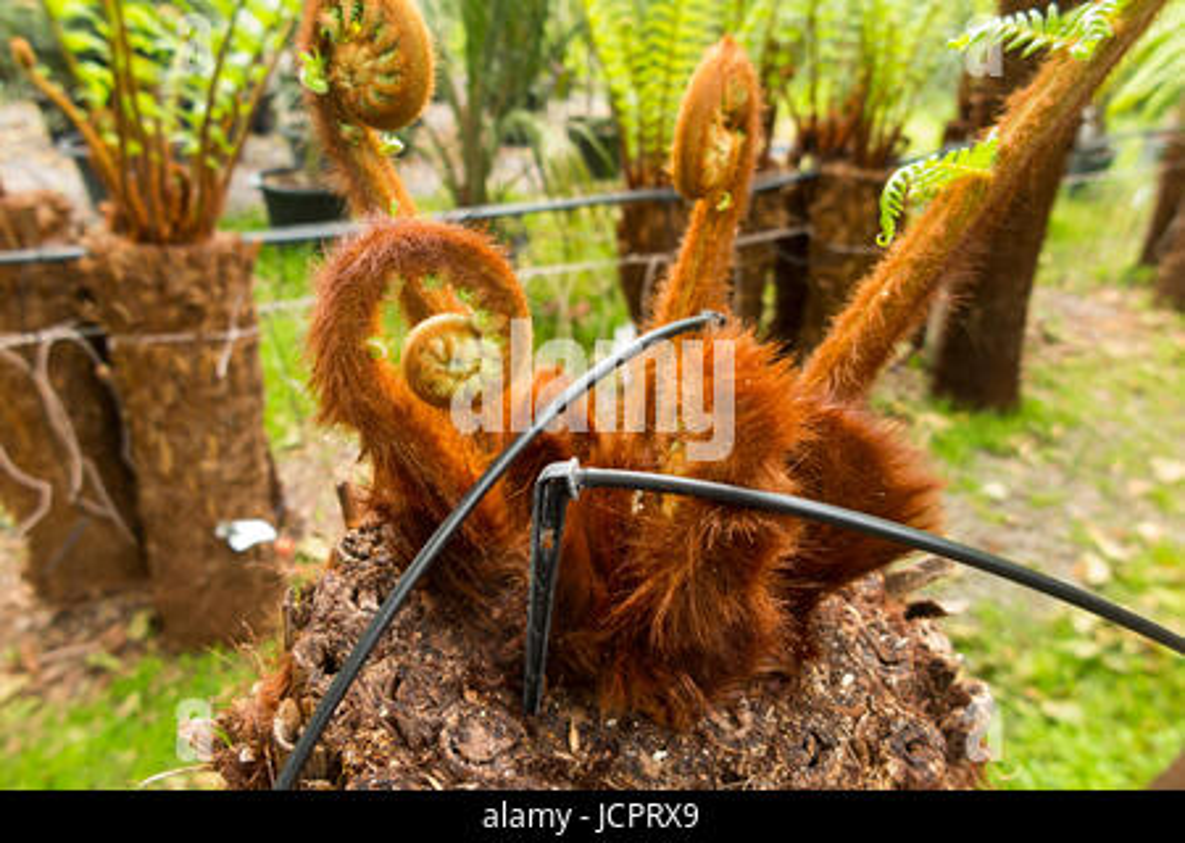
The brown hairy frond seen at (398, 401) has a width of 2.6 in.
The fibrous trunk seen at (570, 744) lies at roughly 13.5 in from the camera.
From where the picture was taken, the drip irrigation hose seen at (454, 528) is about 11.2 in away.
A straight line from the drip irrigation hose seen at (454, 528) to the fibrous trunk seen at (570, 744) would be 4.3 in long.
